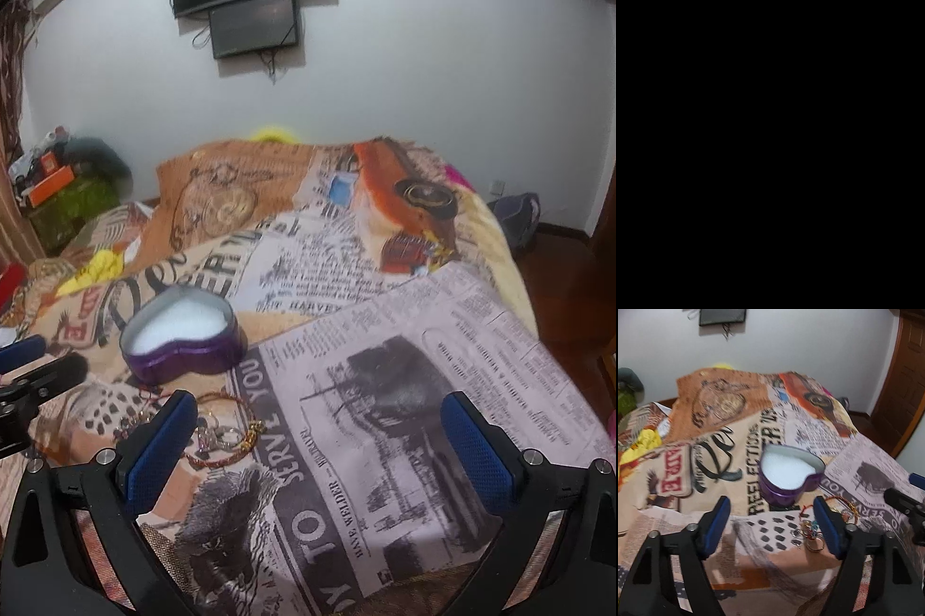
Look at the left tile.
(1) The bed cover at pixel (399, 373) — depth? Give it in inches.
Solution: 7.9 in
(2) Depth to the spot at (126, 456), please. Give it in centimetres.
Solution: 6.4 cm
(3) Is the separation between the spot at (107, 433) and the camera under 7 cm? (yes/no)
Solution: No
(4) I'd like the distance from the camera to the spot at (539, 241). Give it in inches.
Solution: 54.0 in
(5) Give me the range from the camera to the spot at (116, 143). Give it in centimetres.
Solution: 123.3 cm
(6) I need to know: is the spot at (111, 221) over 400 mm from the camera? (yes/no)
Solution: Yes
